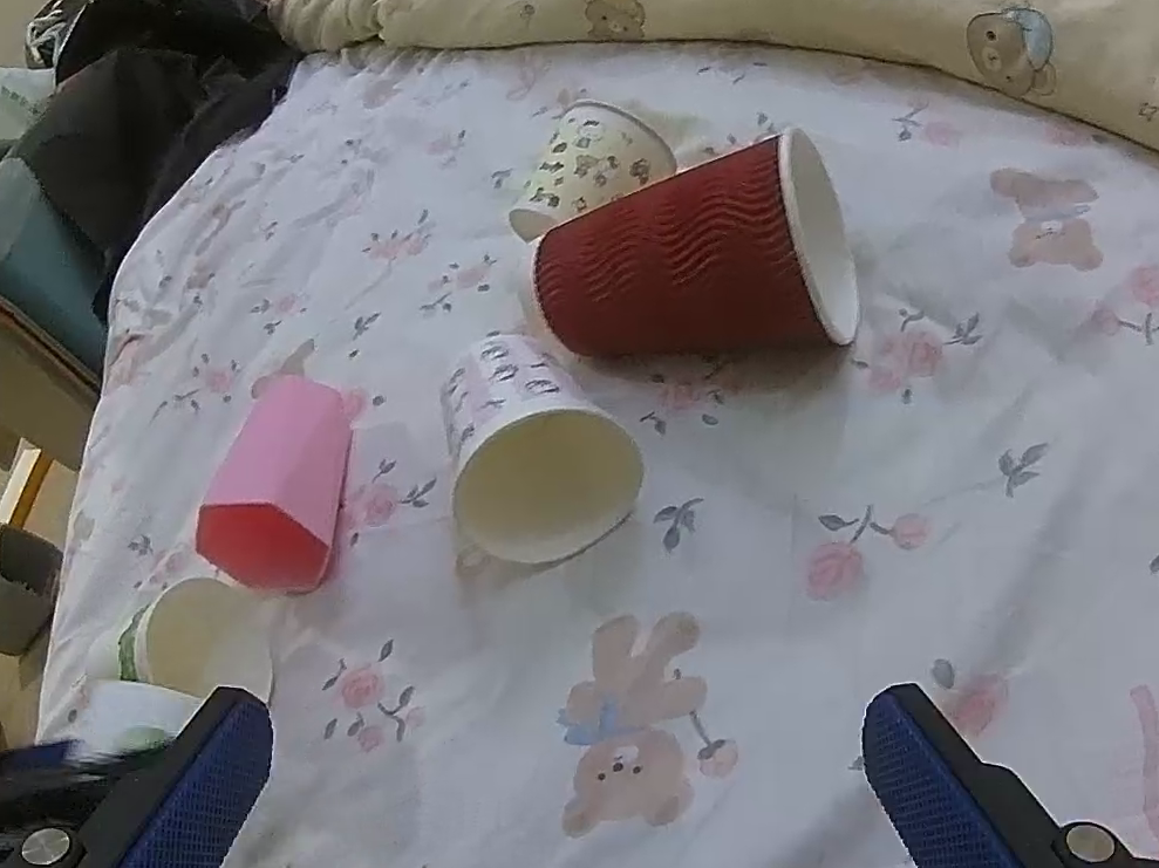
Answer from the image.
Query: Once the image is turned upside down by a half-turn rotation, is the white cup at [200, 636] on the left or right of the flower-print cup at [546, 472]?
Result: right
Query: Suppose a toss meant for the flower-print cup at [546, 472] hit the dark red ribbed cup at [728, 255] instead. Did it go wide to the right or left of the target, as seen by the camera?
Result: right
